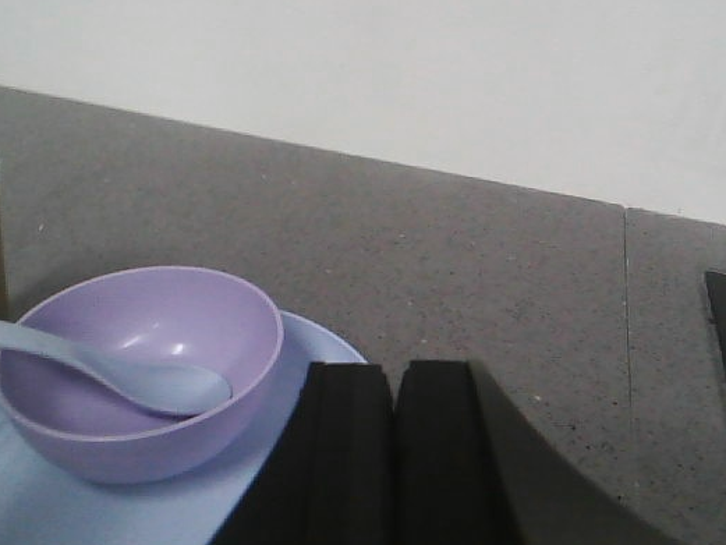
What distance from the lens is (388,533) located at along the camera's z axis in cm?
7.7

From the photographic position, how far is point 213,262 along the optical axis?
523mm

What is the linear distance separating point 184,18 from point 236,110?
4.01 inches

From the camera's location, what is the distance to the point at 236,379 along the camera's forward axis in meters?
0.39

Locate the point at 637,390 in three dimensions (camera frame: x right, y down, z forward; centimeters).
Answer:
(16.9, 7.3, 42.7)

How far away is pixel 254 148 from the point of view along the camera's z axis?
27.74 inches

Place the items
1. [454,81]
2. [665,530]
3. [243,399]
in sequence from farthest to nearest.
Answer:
[454,81] > [665,530] > [243,399]

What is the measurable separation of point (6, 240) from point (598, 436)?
441mm

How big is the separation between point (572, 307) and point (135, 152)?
43.7 centimetres

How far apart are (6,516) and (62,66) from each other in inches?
22.67

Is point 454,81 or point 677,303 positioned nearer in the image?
point 677,303

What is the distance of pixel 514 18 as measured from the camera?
58.8 cm

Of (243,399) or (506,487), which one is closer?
(506,487)

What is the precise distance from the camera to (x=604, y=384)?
43.1 cm

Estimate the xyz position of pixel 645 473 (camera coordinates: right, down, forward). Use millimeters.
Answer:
(152, 107, 374)

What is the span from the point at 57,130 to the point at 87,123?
0.03m

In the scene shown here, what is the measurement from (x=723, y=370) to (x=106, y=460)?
0.37 m

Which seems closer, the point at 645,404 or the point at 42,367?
the point at 42,367

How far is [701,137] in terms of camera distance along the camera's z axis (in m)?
0.59

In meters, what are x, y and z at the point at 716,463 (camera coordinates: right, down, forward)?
(0.194, 0.105, 0.382)

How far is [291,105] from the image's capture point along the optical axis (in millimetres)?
700

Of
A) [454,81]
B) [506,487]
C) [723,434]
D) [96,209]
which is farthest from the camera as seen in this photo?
[454,81]

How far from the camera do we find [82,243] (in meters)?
0.54
